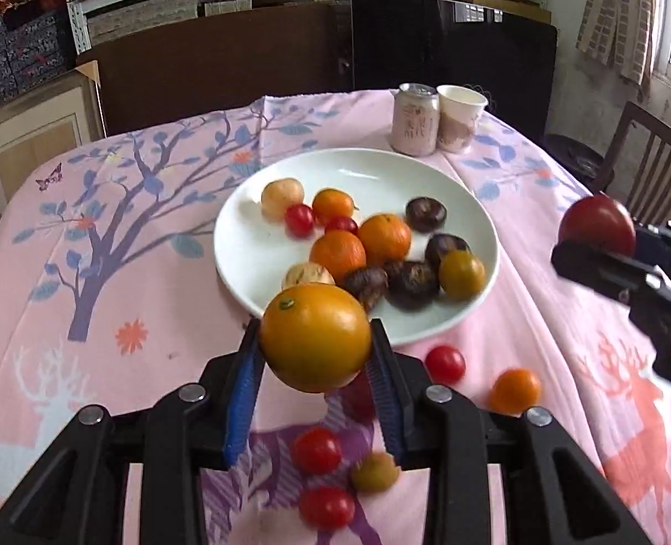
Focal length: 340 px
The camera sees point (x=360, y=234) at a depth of 28 centimetres.
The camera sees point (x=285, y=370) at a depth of 10 centimetres.
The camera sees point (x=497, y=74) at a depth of 108 centimetres.
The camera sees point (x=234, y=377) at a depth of 9 centimetres.
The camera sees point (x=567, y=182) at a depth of 39 centimetres.
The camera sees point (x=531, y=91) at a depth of 115 centimetres.
